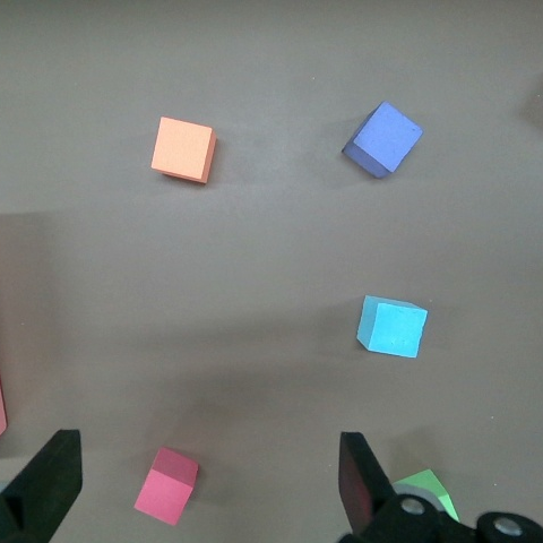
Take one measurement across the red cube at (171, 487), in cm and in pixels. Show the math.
Actual span ≈ 6.1 cm
Opposite edges: (146, 476), (191, 496)
Span in pixels = √((191 − 146)² + (496 − 476)²) = 49 px
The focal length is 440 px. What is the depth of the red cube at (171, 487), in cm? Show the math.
Depth = focal length × actual span / span in pixels = 440 × 6.1 / 49 = 54.8 cm
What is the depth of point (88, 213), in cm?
56.9
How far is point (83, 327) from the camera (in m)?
0.586
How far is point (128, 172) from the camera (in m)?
0.563
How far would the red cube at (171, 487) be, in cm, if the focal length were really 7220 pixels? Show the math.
Depth = focal length × actual span / span in pixels = 7220 × 6.1 / 49 = 898.8 cm
